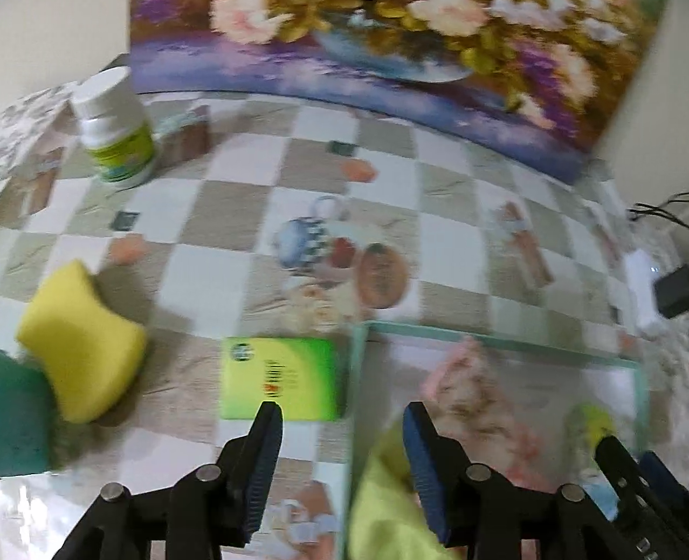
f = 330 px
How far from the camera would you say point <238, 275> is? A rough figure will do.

22 cm

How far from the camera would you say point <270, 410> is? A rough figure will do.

10 cm

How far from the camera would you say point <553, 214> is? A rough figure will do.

32 cm

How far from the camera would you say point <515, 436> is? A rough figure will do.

15 cm

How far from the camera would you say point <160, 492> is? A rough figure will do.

6 cm

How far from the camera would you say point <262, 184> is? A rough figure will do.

26 cm

